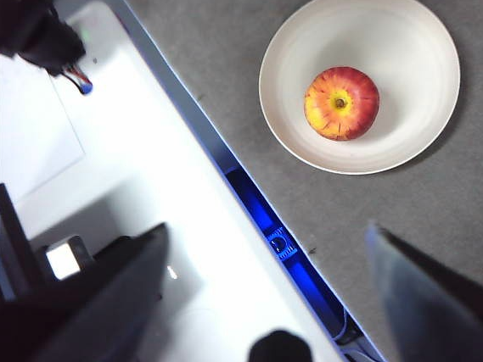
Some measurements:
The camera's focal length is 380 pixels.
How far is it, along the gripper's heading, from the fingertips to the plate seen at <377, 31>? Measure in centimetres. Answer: 31.8 cm
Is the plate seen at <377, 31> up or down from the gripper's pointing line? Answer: up
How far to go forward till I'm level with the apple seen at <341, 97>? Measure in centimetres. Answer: 23.1 cm
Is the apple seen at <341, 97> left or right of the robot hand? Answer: right
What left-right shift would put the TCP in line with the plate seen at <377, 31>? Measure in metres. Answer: right: 0.110 m
